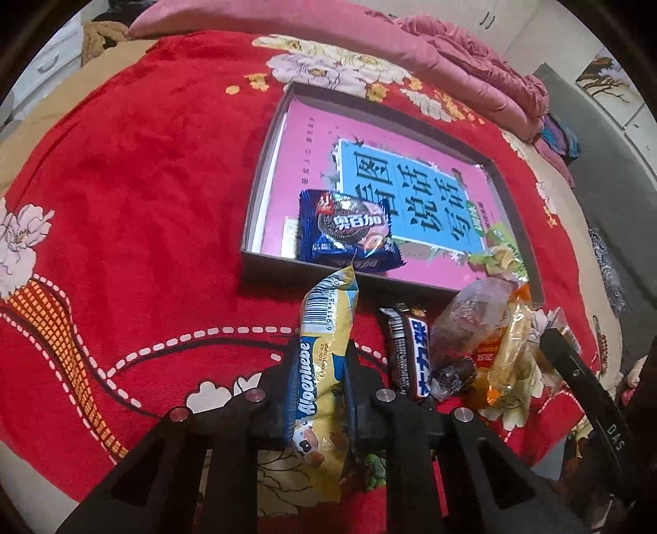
Input: Checking: how far is the Oreo pack located at [345, 229] from my camera right now? Use m.
Output: 0.159
Input: From this vantage point, how far off is the yellow candy pack located at [324, 369]? Use m.
Output: 0.100
Input: how far apart the red bedspread located at [143, 205] and the Oreo pack located at [345, 229]
Use m.
Output: 0.148
Input: Depth-wise, how much farther is the spot at pixel [500, 406] than the spot at pixel [343, 320]? Use m.
Output: 0.031
Input: What's the distance from my viewpoint to the spot at pixel [303, 296]? Use m.
Output: 0.158
